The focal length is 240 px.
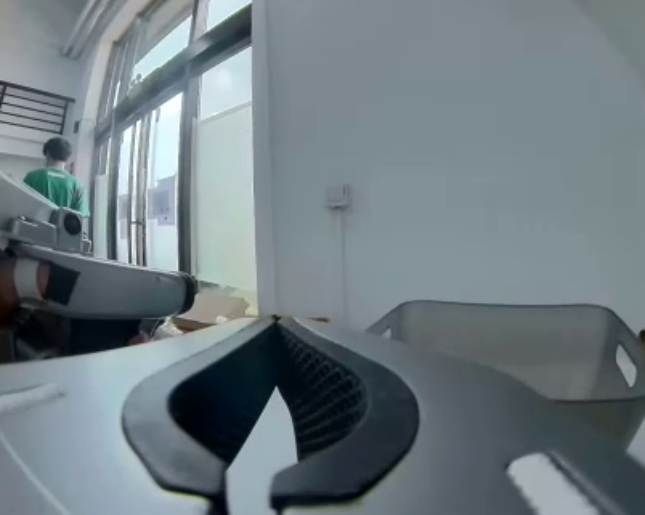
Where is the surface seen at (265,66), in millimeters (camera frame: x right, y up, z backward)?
(-238, 870, -869)

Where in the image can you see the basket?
[520, 342]

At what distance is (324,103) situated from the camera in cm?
80.8

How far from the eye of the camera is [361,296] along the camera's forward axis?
0.87 metres

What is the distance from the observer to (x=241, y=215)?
1.45m

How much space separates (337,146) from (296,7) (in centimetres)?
78.7

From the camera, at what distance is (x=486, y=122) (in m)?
0.62

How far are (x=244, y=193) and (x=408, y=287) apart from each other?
3.582ft

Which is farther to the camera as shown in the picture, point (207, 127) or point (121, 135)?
point (121, 135)

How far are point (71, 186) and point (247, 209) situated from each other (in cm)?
132.3

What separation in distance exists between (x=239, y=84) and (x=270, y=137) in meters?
0.91

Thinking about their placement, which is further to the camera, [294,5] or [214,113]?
[214,113]

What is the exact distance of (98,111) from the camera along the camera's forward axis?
7.903ft

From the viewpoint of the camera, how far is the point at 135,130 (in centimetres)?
190.7

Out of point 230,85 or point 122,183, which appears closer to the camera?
point 230,85

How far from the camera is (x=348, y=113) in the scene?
782mm

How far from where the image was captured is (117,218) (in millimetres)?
2209

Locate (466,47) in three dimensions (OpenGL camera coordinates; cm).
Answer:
(52.8, 66.1, -58.5)
